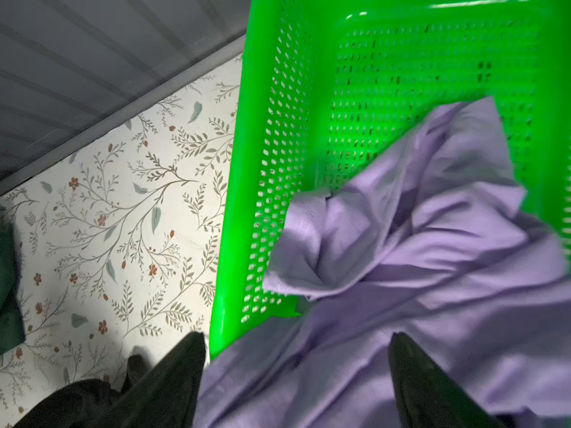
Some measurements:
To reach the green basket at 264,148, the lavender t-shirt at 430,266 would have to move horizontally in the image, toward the left.
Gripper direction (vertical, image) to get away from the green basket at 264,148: down.
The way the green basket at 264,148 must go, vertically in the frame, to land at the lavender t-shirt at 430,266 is down.
